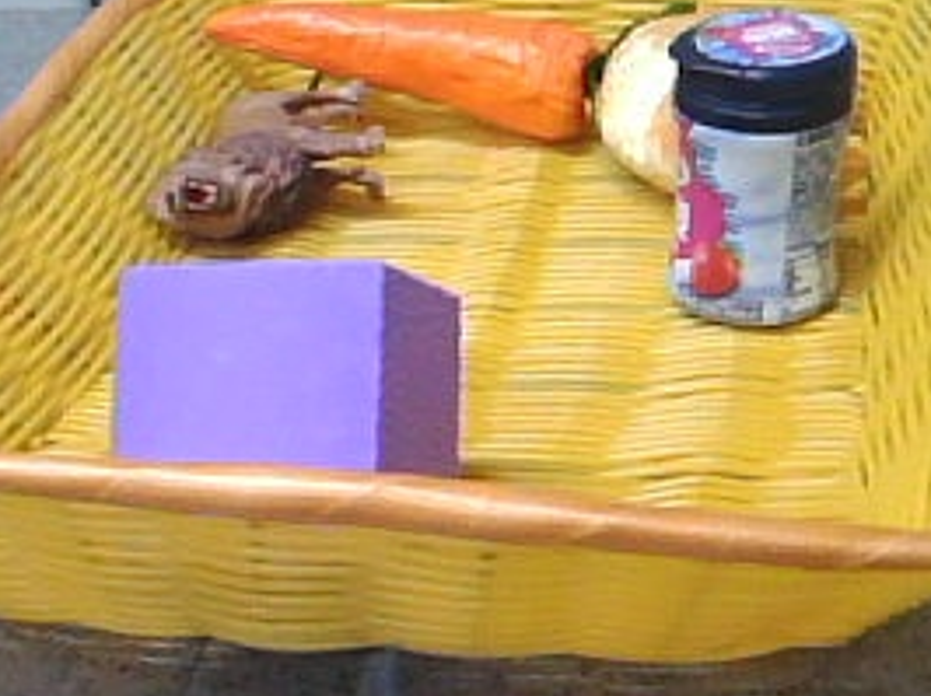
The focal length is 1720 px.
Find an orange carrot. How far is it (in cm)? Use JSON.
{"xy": [400, 64], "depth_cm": 60.4}
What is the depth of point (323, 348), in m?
0.346
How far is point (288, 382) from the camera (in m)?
0.346
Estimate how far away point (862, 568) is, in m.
0.303
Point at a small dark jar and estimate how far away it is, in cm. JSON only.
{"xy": [761, 166], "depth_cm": 46.3}
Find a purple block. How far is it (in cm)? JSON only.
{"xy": [278, 368], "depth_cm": 34.7}
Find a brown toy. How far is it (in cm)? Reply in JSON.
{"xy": [257, 166], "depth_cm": 54.9}
